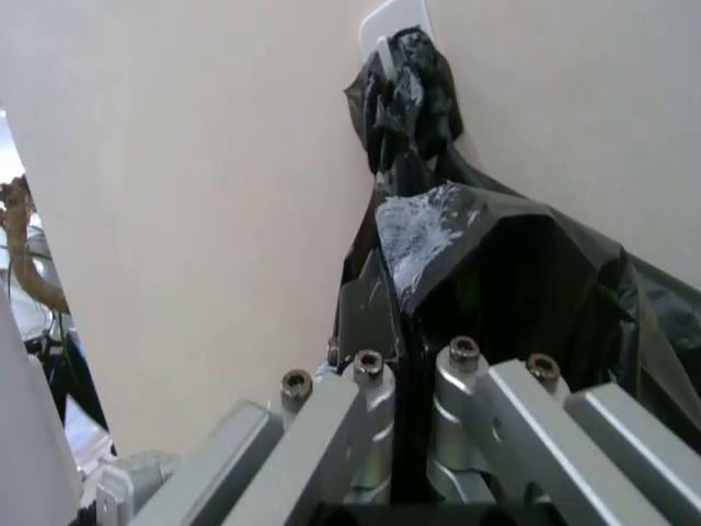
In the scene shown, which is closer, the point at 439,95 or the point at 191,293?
the point at 439,95

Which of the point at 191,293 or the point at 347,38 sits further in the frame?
the point at 191,293

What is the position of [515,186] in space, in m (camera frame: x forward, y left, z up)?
(0.243, -0.116, 0.040)

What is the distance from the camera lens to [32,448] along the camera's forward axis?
0.942 m

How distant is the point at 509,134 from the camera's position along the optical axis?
0.238 m

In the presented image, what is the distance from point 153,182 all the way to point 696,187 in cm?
45.4

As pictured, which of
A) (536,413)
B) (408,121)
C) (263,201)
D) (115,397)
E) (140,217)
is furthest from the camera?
(115,397)

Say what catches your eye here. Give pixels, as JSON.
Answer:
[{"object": "small white hook", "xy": [394, 26]}]

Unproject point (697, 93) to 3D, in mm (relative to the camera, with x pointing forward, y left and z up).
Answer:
(193, -193, 71)

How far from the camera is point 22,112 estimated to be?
46.6 centimetres

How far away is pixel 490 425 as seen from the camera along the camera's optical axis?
0.080 metres

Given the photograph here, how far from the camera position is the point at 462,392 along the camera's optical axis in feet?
0.286

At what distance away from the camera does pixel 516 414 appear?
71mm

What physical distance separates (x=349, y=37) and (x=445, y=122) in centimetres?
10.3

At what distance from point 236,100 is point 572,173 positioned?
10.79 inches

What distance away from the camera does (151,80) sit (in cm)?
36.3

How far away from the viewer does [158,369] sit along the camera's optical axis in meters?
0.447

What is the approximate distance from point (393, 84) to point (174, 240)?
0.958ft
